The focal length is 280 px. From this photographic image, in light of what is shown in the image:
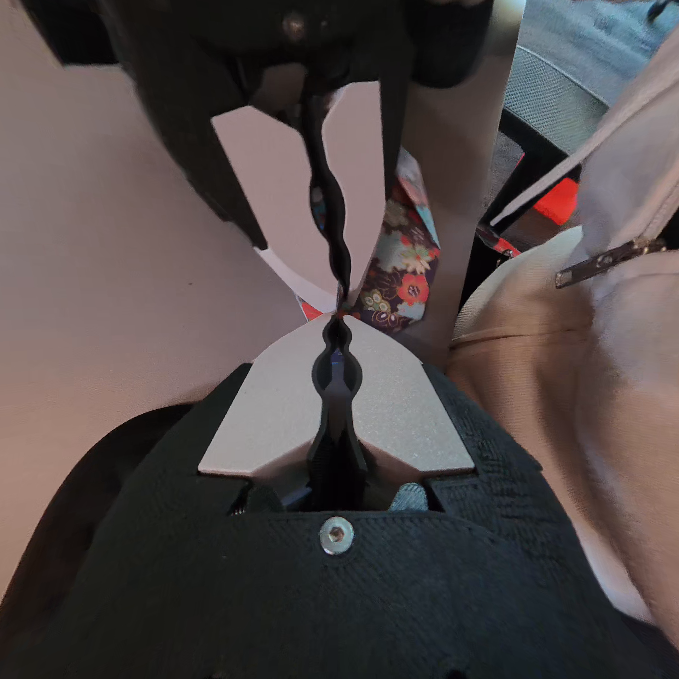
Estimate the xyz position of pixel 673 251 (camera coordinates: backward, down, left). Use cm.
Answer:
(-8.6, -2.7, -10.1)

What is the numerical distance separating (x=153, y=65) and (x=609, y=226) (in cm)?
15.9

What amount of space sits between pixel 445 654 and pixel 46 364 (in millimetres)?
166

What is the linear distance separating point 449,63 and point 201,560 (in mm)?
282

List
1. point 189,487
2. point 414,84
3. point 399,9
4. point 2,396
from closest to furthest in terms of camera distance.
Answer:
point 189,487 < point 399,9 < point 2,396 < point 414,84

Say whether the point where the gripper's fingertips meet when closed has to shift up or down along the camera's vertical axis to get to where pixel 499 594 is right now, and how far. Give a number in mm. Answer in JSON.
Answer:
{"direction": "down", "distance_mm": 48}

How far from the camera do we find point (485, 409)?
19.4 centimetres

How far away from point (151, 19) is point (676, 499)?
0.19m

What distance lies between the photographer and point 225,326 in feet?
0.46

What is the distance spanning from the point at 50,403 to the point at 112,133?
0.445ft

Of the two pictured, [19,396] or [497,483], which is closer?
[497,483]

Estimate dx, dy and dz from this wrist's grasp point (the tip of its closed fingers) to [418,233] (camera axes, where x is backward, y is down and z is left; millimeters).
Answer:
(-33, -56, -50)

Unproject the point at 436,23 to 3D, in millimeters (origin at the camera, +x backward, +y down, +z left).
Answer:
(-184, -204, -63)

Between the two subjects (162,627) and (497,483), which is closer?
(162,627)

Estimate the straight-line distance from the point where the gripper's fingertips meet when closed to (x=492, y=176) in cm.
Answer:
131.5

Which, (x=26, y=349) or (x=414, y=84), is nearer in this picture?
(x=26, y=349)

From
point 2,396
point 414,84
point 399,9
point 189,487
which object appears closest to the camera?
point 189,487

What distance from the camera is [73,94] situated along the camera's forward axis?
145 mm

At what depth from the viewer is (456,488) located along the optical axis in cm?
6.0

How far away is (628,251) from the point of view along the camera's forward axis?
0.10m

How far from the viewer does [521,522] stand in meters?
0.05

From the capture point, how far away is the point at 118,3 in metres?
0.07

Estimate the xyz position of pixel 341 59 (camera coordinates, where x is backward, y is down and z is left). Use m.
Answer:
(-0.094, -0.092, -0.001)

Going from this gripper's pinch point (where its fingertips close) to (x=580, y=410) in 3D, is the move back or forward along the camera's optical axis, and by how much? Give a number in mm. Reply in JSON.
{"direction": "back", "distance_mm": 27}

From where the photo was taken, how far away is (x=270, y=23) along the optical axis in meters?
0.08

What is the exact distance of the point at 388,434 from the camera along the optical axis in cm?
7.1

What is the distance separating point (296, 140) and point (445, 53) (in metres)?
0.17
